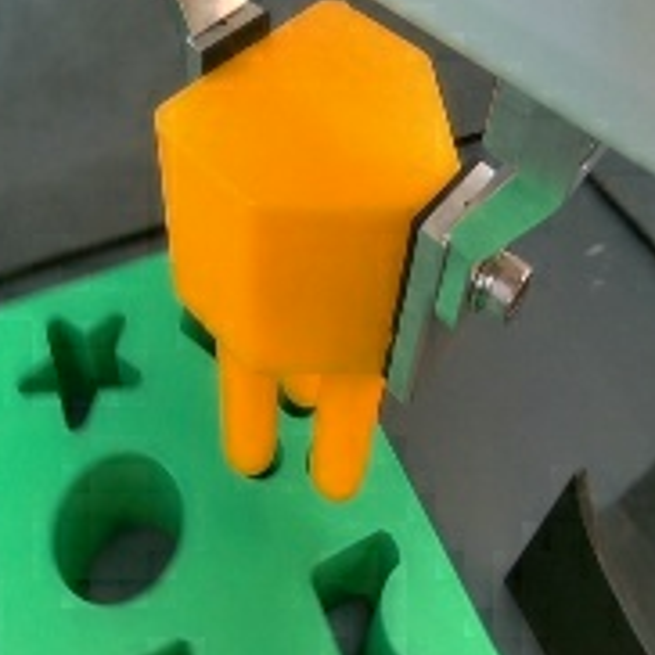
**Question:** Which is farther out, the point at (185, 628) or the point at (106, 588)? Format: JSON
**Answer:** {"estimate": "point at (106, 588)"}

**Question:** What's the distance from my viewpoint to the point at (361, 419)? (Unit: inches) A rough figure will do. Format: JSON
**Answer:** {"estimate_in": 7}

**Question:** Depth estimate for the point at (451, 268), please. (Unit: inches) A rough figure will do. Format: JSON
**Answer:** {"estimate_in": 4}

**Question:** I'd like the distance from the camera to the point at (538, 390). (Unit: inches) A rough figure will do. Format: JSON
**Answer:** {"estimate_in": 14}

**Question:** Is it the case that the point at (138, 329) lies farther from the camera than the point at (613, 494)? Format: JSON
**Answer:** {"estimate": false}

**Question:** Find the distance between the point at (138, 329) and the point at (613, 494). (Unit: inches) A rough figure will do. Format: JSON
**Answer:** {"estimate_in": 11}

